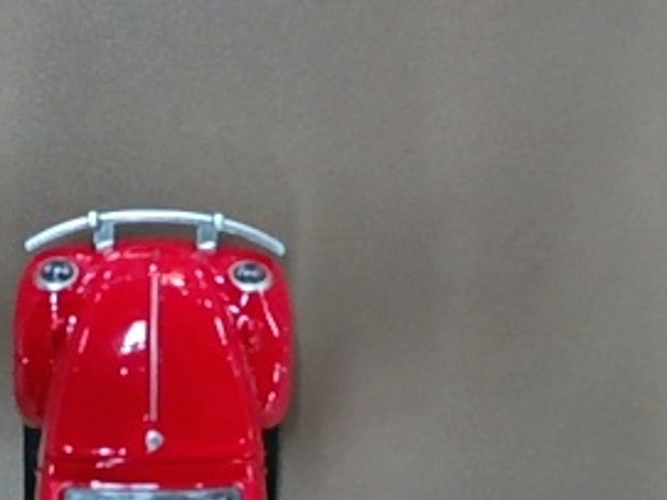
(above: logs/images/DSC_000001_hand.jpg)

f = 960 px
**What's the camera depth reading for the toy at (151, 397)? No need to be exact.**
13 centimeters

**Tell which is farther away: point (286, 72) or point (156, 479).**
point (286, 72)

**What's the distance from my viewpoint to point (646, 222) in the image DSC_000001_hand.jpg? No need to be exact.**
18 centimeters

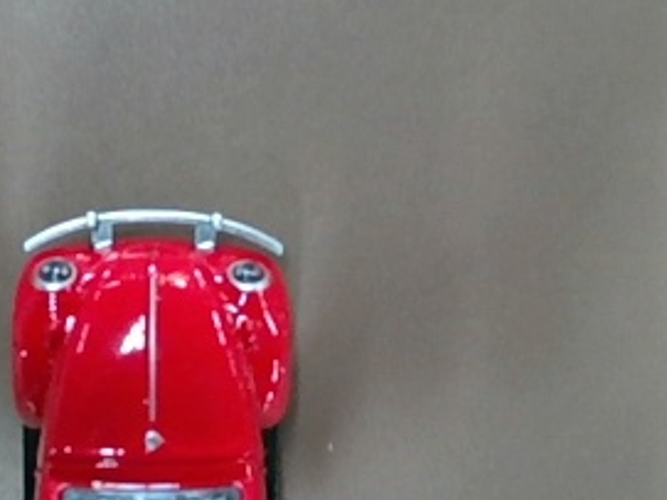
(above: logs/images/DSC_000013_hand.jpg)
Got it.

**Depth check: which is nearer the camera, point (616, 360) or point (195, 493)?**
point (195, 493)

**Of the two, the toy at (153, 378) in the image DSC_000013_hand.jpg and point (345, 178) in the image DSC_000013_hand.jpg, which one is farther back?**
point (345, 178) in the image DSC_000013_hand.jpg

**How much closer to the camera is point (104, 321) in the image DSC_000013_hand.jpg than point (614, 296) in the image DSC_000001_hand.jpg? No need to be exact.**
5 centimeters

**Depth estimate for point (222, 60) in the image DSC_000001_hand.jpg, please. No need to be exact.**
16 centimeters

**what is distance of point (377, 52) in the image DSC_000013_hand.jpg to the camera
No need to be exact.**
17 centimeters

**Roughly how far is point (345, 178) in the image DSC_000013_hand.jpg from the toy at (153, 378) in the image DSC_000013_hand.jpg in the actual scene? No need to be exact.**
5 centimeters

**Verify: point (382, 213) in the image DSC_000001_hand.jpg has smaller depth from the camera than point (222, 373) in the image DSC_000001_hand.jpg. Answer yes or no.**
no

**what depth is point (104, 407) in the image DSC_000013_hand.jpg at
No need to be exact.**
13 centimeters

